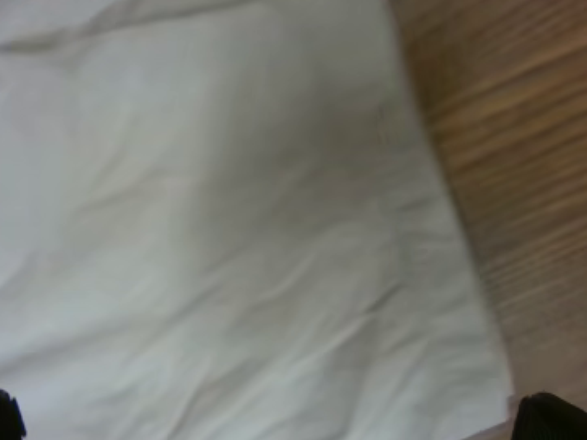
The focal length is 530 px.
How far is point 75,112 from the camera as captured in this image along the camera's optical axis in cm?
24.5

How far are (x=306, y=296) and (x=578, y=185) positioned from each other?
13.7cm

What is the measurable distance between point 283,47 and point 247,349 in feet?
0.502

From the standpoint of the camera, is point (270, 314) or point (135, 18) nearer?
point (135, 18)

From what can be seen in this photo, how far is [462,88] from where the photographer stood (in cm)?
23.6

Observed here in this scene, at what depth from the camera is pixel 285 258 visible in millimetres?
266

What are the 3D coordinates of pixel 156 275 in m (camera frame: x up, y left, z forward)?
(-0.029, 0.070, 0.268)

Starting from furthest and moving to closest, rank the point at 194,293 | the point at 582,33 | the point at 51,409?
1. the point at 51,409
2. the point at 194,293
3. the point at 582,33

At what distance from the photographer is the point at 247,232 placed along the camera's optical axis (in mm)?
262

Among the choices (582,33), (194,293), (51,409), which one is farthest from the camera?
(51,409)

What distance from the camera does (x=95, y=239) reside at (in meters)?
0.263

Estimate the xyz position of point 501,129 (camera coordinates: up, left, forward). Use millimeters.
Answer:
(41, -93, 241)

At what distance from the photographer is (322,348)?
27.8cm

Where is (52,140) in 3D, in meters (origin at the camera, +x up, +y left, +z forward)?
(0.038, 0.116, 0.249)

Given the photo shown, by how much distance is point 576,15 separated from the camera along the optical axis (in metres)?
0.224

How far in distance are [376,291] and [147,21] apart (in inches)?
6.65

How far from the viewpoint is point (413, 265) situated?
0.873 ft

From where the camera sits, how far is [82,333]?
0.910 ft

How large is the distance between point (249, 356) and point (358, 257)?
79mm

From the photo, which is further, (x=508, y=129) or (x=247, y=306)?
(x=247, y=306)

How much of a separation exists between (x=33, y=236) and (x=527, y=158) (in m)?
0.243

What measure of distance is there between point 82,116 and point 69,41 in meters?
0.034

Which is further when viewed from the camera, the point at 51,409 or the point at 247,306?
the point at 51,409
